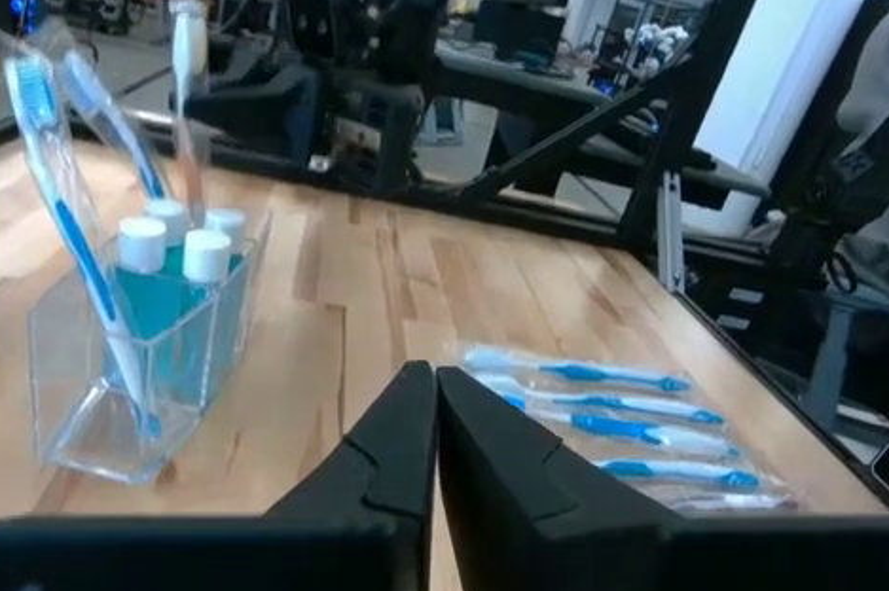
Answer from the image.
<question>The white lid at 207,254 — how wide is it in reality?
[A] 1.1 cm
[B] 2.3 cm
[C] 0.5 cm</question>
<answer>[B] 2.3 cm</answer>
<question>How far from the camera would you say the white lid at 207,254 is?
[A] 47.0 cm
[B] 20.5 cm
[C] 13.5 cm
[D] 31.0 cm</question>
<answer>[D] 31.0 cm</answer>
